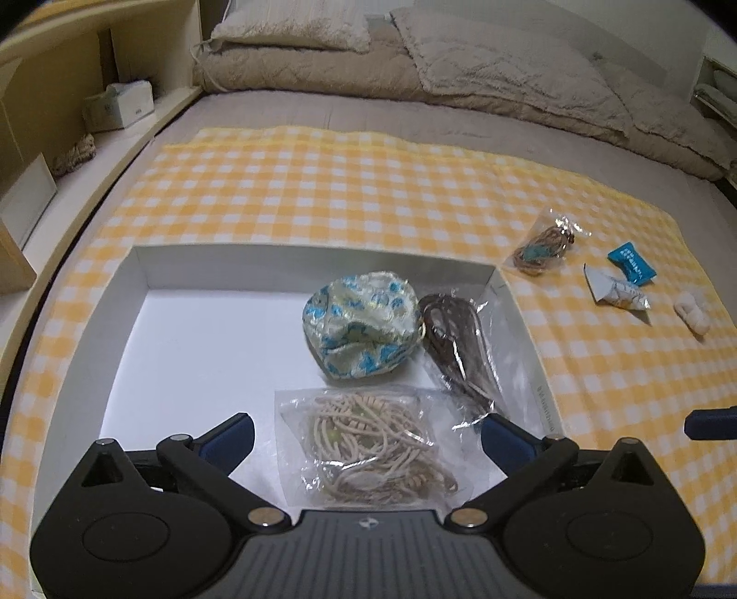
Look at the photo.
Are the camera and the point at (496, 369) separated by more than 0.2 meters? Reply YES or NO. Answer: YES
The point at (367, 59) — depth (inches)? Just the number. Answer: 24.1
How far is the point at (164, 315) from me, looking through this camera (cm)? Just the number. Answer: 25.0
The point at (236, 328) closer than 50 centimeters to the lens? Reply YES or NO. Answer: YES
